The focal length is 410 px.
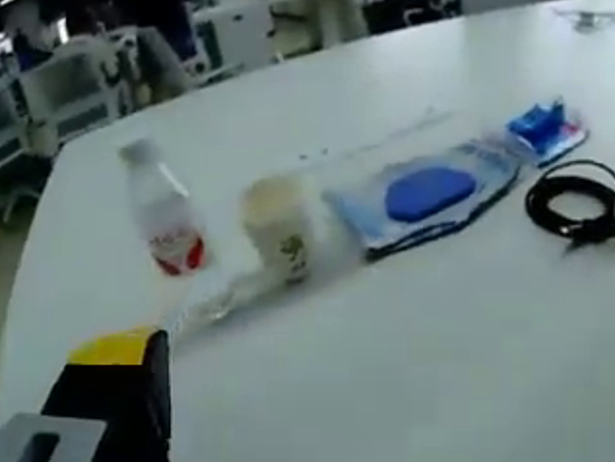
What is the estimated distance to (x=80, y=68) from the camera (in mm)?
2082

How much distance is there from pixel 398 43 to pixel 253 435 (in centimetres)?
101.9

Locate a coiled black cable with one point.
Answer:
(579,202)

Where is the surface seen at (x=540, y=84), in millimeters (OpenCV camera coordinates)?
(418, -257, 623)

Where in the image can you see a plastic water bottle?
[163, 206]

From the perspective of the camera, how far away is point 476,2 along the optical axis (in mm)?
1288

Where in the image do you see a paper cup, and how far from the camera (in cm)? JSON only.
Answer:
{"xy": [280, 226], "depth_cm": 34.5}

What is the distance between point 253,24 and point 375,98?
8.622 ft

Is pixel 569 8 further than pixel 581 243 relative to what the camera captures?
Yes

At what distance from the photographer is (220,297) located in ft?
1.29

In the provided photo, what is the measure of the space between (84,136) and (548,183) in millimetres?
1022

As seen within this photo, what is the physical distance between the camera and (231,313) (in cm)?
37.4

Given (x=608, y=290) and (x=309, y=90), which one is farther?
(x=309, y=90)

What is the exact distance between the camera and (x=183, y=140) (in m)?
0.74

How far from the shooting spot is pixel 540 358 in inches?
10.17

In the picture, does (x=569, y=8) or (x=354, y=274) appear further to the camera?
(x=569, y=8)

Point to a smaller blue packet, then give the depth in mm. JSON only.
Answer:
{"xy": [542, 127], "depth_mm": 464}

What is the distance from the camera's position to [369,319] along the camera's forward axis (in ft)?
1.10

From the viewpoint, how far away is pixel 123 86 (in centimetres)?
239.5

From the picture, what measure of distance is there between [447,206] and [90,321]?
16.05 inches

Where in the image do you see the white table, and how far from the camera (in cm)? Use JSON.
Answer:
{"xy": [462, 461], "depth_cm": 22.1}

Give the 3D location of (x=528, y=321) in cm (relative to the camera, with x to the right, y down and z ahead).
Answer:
(16.9, 7.8, 28.7)
